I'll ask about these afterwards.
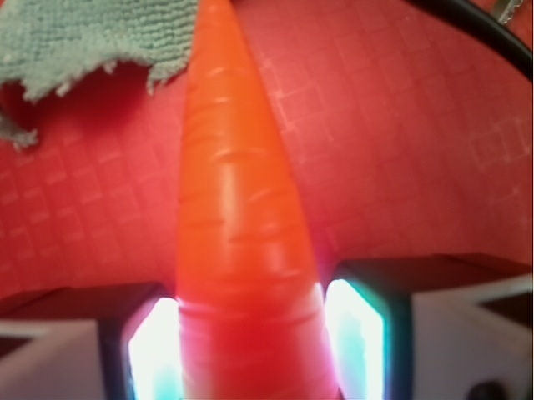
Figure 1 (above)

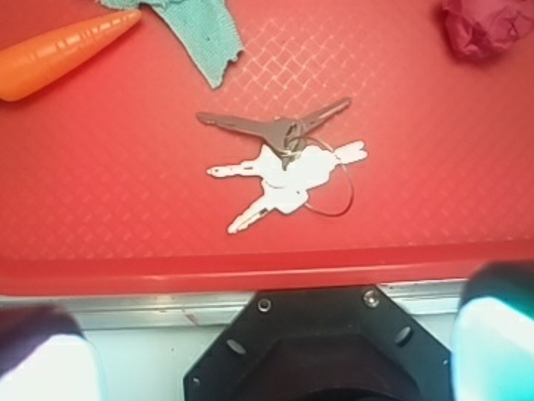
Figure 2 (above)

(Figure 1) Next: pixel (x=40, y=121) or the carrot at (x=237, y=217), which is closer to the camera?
The carrot at (x=237, y=217)

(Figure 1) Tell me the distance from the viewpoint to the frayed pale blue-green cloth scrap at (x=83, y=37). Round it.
6 centimetres

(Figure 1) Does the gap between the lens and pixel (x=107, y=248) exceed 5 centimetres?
Yes

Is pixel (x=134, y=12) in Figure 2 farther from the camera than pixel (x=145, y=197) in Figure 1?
Yes

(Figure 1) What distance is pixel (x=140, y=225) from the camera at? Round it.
7 centimetres

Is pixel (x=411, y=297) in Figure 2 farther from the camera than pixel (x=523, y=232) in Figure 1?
Yes

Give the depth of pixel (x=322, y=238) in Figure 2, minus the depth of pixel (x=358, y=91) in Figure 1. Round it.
22 centimetres

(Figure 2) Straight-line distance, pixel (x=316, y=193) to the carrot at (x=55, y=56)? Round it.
17 centimetres

